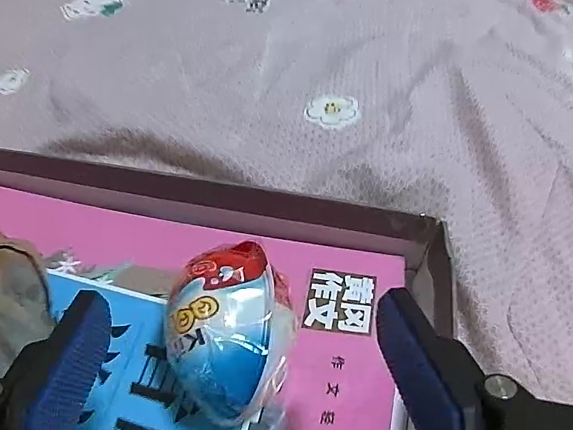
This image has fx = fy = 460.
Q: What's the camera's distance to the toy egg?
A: 151 millimetres
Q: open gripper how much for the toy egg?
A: 49 millimetres
